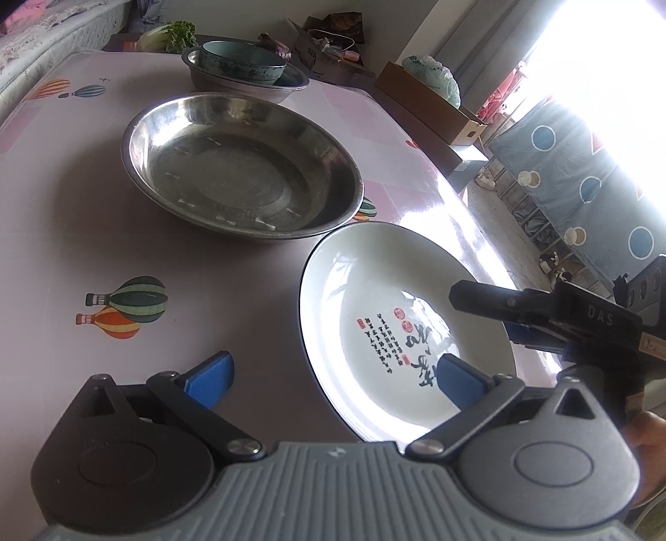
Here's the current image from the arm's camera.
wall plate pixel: not in this picture
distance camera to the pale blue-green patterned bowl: 27.6 centimetres
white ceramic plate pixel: (x=375, y=300)
